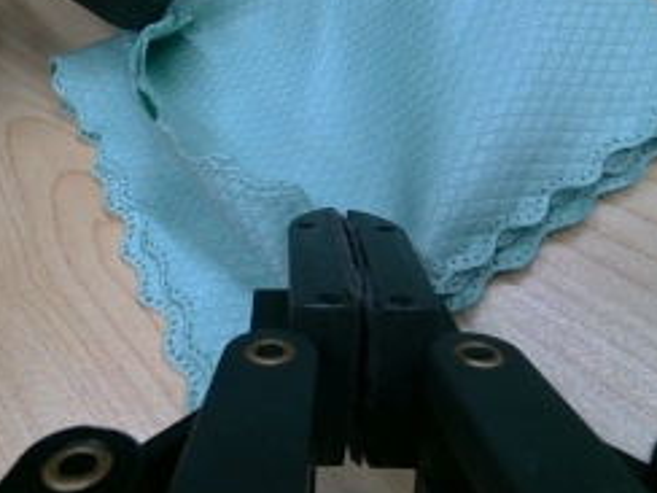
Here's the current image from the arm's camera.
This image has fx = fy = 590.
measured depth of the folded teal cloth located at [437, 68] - 5.0 inches
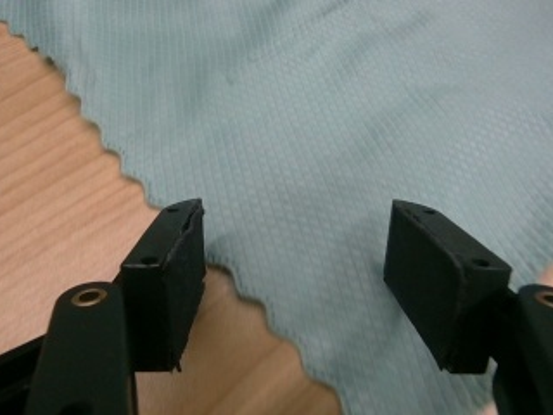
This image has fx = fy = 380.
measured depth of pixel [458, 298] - 2.7 inches
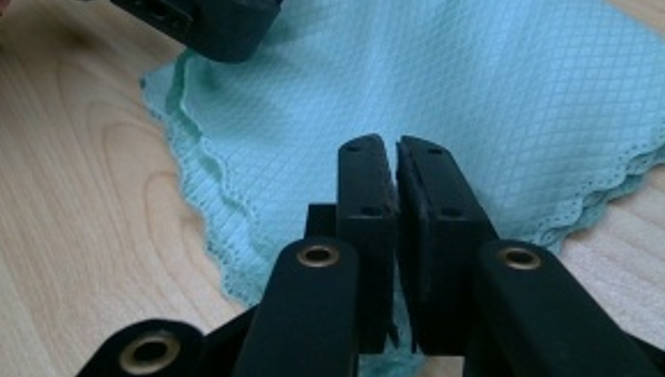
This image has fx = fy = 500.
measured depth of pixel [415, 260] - 3.1 inches
